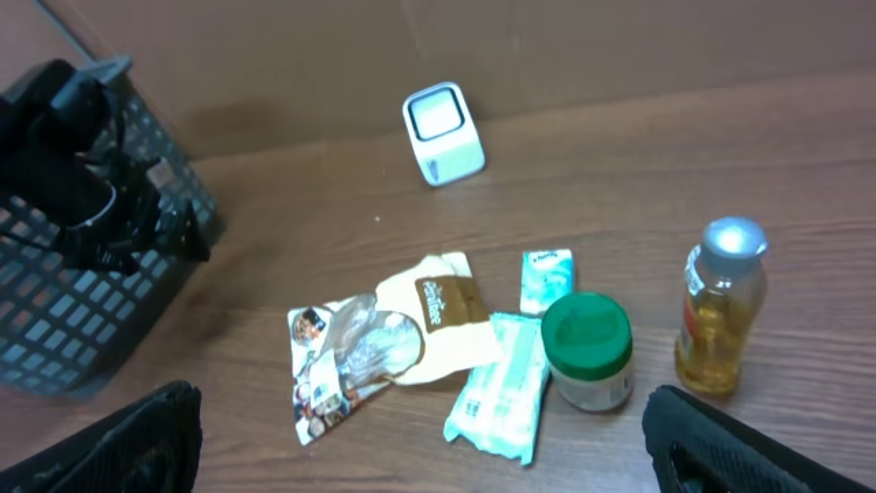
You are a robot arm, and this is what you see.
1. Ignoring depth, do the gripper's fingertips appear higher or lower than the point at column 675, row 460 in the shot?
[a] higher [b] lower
a
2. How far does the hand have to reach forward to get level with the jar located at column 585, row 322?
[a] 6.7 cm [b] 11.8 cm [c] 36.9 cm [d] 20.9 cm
d
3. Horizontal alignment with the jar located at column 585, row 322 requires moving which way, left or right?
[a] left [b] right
b
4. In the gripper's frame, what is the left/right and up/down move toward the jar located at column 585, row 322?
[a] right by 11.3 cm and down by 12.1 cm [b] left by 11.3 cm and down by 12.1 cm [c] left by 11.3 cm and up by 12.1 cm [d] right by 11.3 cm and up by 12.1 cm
a
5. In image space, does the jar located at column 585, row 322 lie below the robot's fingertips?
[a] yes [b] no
b
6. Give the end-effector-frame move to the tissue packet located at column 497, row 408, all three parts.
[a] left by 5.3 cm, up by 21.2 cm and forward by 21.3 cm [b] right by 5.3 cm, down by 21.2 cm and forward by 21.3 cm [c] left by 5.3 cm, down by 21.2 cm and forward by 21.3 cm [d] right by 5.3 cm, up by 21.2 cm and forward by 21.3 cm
b
